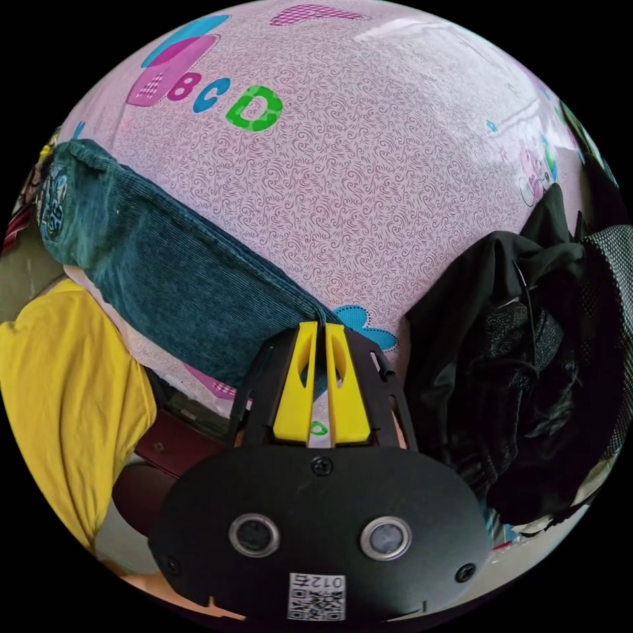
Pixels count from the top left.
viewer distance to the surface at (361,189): 0.131 m
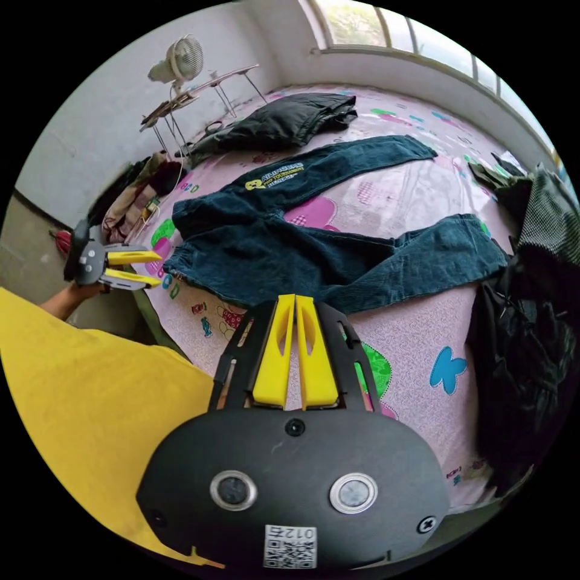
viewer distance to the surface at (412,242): 0.286 m
